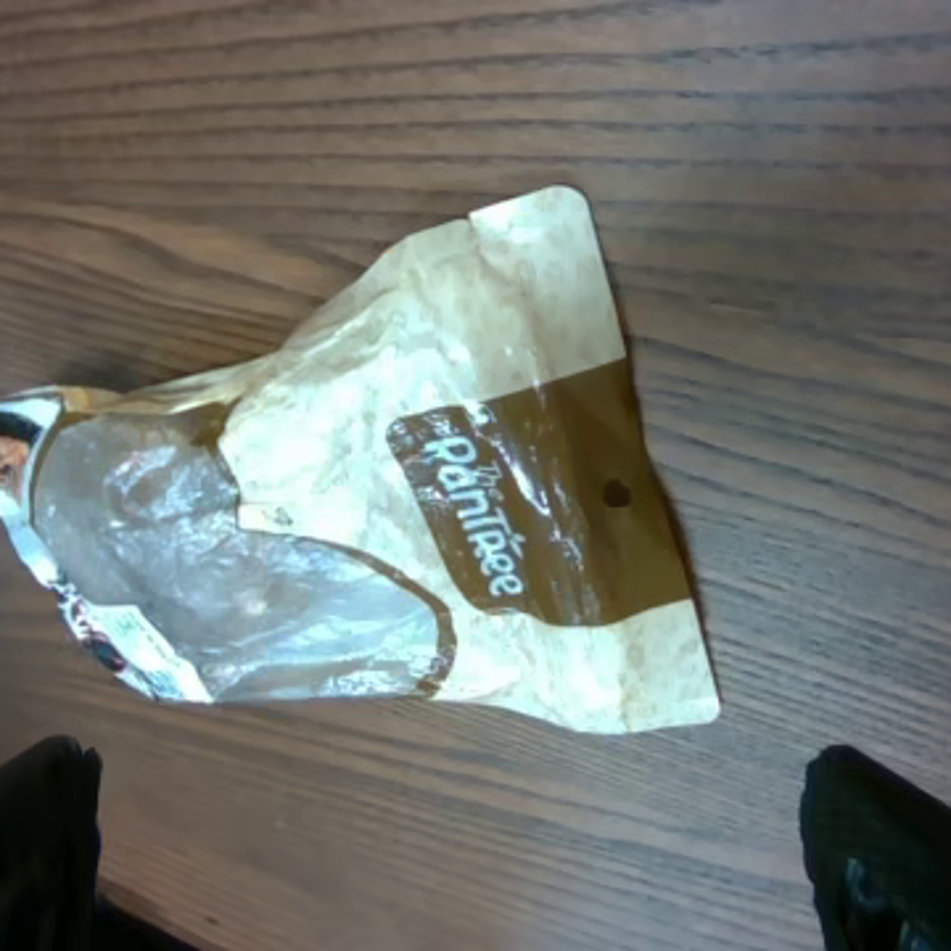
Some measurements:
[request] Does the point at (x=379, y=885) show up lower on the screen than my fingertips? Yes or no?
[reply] Yes
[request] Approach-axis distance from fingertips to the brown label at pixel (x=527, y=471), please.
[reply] 4.9 inches
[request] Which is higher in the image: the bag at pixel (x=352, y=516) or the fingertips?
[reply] The bag at pixel (x=352, y=516)
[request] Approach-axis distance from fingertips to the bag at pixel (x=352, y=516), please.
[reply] 5.3 inches
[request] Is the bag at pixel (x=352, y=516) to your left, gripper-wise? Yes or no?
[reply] Yes
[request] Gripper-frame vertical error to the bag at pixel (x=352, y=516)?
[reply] Down 1.4 inches
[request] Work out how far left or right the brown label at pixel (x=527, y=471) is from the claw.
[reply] Right 0.5 inches
